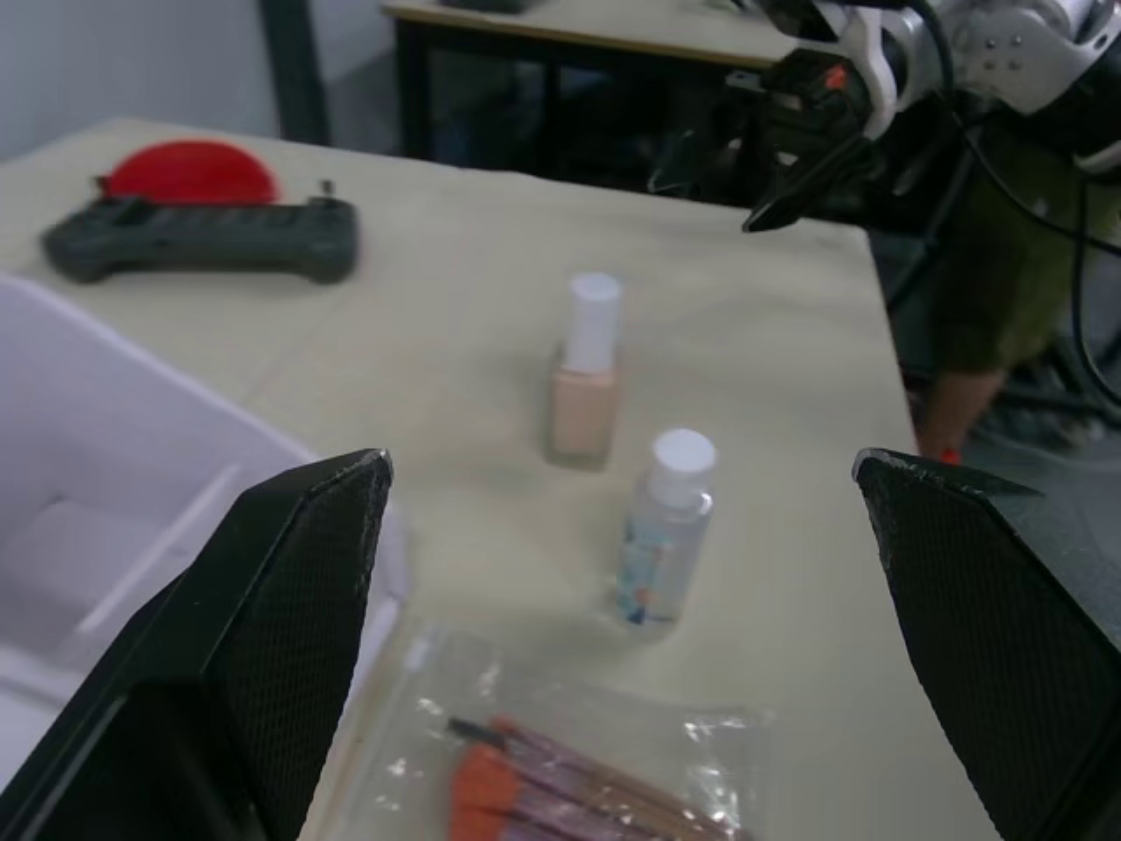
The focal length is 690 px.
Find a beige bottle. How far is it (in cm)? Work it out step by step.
Location: (585, 368)
Edges: (554, 368), (617, 373)
Size in the image = √((617 − 554)² + (373 − 368)²) = 63 px
Real size ≈ 3.2 cm
Distance = focal length × real size / size in the image = 690 × 3.2 / 63 = 35.0 cm
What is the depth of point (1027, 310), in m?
0.911
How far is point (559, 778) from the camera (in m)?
0.249
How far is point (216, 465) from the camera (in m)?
0.266
